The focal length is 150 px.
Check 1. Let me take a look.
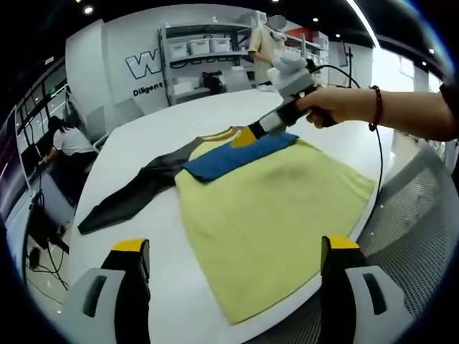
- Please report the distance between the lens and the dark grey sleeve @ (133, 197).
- Close to 26.0 centimetres.
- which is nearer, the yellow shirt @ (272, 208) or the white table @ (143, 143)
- Looks like the yellow shirt.
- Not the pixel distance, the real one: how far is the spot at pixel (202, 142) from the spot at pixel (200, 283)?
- 34.6 centimetres
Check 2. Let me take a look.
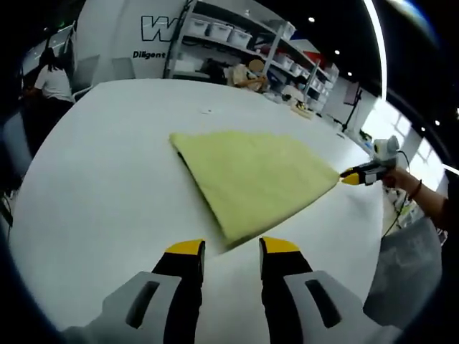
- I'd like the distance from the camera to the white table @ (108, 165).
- About 16.7 centimetres.
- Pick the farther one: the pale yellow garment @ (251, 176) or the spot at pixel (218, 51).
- Probably the spot at pixel (218, 51).
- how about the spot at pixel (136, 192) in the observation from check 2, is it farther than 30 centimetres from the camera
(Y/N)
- N.
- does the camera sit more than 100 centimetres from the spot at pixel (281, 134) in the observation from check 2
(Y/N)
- N.
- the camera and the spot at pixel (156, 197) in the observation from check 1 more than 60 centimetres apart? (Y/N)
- N.
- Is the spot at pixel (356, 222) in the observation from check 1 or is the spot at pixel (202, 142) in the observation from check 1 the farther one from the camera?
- My answer is the spot at pixel (202, 142) in the observation from check 1.
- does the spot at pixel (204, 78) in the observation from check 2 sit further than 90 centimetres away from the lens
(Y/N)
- Y.
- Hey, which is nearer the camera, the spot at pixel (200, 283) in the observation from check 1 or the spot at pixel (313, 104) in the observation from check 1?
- It's the spot at pixel (200, 283) in the observation from check 1.
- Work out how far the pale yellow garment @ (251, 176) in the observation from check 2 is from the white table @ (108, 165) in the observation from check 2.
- Around 22.4 centimetres.
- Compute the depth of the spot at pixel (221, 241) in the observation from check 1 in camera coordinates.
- Estimated at 19.3 centimetres.
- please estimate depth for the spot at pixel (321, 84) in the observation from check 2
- It's roughly 324.7 centimetres from the lens.
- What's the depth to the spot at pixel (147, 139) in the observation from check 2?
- The camera is 24.0 centimetres from the spot at pixel (147, 139) in the observation from check 2.
